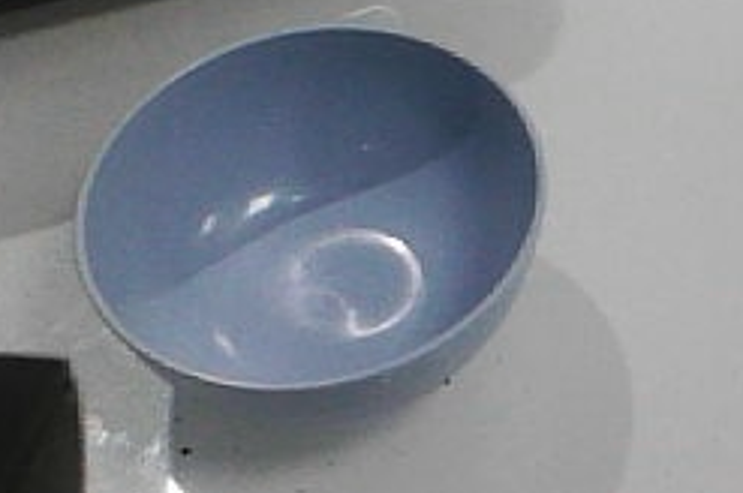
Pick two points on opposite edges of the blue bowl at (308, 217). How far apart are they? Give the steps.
Physical size: about 13.2 cm
Edge pixels: (79, 210), (539, 210)
Apparent size = 539 - 79 = 460 px
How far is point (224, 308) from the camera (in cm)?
45.3
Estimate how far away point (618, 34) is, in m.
0.54
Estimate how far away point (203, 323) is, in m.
0.45
